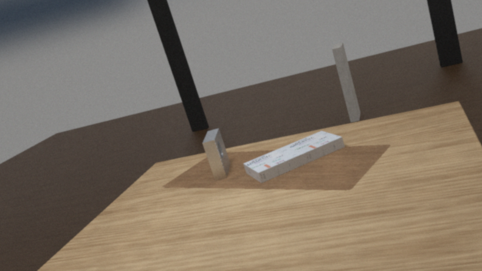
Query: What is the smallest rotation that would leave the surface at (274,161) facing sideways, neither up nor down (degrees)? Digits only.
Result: 89
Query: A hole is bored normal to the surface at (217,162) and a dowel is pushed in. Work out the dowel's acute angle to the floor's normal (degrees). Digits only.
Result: 90
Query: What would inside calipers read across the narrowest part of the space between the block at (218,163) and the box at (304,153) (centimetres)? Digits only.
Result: 4.8
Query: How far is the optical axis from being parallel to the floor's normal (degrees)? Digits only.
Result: 75
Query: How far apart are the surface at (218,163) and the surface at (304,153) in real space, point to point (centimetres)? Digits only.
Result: 20.5
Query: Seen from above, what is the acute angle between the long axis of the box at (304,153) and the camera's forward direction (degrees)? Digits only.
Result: 74
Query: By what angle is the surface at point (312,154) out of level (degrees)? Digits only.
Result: 90
